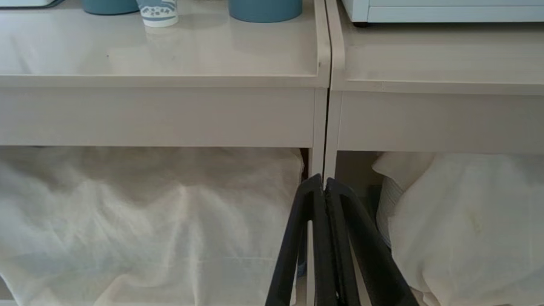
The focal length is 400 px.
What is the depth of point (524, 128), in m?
0.494
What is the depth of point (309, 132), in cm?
51.4
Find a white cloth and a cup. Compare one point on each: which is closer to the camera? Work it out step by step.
White cloth: pixel (514, 224), depth ~ 72.5 cm
Cup: pixel (151, 3), depth ~ 55.4 cm
Compare the depths: 55.4 < 72.5
Closer to the camera: cup
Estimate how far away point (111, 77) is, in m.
0.460
